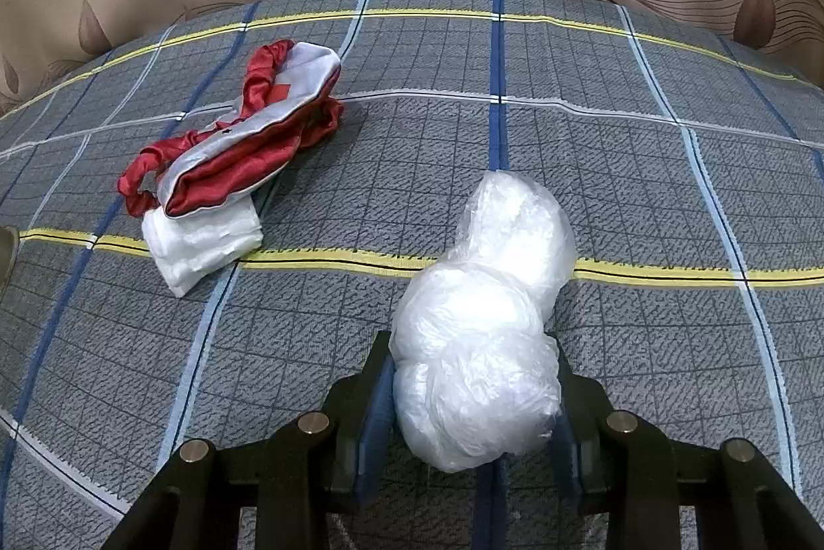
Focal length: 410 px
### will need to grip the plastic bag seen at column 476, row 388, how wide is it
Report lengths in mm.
Approximately 37 mm.

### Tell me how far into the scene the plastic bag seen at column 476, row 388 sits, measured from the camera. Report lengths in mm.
Approximately 85 mm.

